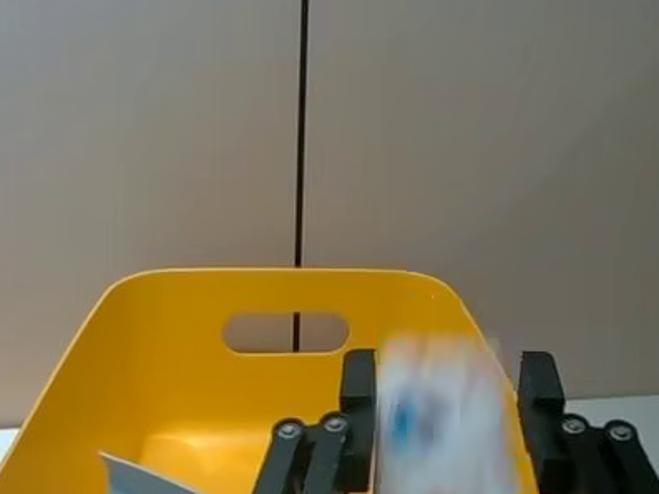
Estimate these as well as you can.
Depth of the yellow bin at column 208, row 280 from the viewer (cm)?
41cm
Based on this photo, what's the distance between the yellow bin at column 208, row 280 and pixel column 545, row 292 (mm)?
230mm
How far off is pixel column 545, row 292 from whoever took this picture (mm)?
450mm
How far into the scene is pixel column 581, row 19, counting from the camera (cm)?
38cm
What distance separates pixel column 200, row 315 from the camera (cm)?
41cm
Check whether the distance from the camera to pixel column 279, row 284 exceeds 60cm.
no
